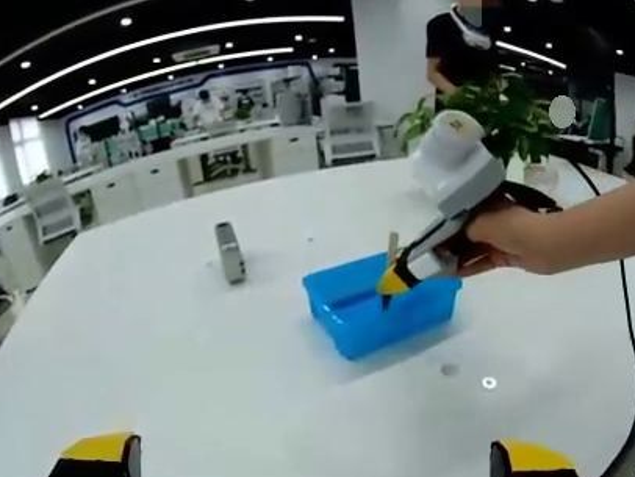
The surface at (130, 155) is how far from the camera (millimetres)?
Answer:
4665 millimetres.
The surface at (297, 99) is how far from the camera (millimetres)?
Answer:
3295 millimetres.
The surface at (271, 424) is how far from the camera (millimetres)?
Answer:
273 millimetres.
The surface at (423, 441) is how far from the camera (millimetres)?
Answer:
238 millimetres.
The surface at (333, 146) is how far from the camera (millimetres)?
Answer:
2931 millimetres.
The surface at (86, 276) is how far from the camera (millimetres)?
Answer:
622 millimetres.
